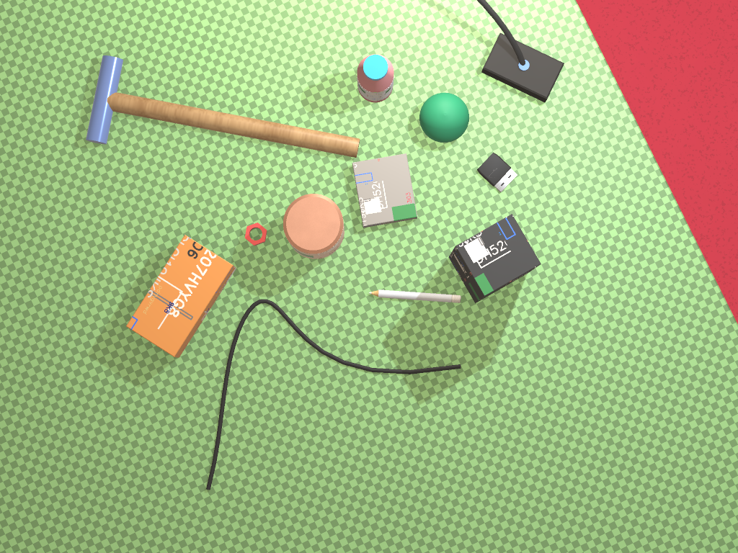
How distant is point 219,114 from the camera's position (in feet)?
8.231

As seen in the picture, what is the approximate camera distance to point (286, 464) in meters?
2.508

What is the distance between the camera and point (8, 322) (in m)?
2.518

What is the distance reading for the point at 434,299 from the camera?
2.510 metres

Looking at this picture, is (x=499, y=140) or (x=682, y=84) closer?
(x=499, y=140)

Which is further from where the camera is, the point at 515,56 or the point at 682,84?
the point at 682,84

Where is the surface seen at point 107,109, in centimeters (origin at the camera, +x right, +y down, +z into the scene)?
(-33.3, -21.3, 250.8)

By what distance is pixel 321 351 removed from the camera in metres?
2.511

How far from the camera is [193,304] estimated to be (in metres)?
2.455

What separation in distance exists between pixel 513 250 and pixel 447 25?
14.67 inches

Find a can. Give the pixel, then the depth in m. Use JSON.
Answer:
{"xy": [313, 226], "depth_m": 2.414}

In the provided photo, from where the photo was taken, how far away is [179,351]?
247.2 cm

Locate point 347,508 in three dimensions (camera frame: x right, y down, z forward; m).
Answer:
(-0.027, 0.295, 2.505)

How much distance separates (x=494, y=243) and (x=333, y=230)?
0.703 ft

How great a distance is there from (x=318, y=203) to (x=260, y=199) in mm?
136

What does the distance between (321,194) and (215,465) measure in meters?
0.376

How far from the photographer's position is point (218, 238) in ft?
8.280

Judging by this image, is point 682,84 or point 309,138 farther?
point 682,84
